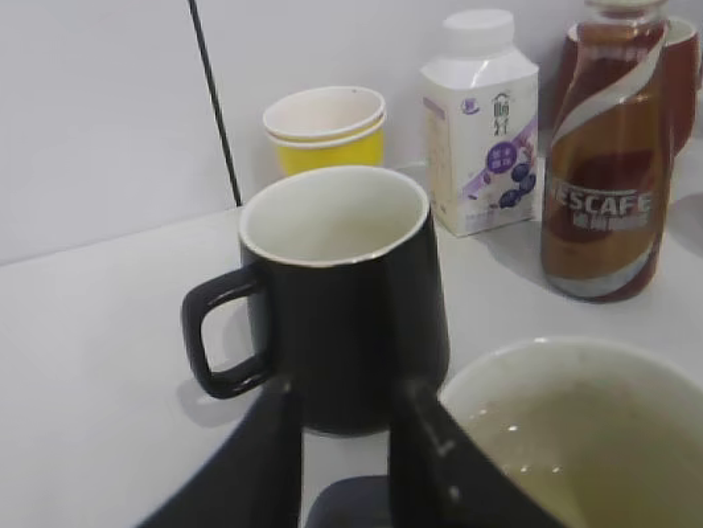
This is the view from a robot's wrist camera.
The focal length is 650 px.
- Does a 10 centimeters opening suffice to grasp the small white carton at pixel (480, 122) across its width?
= Yes
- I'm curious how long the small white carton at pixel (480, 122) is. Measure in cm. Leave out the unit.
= 12.9
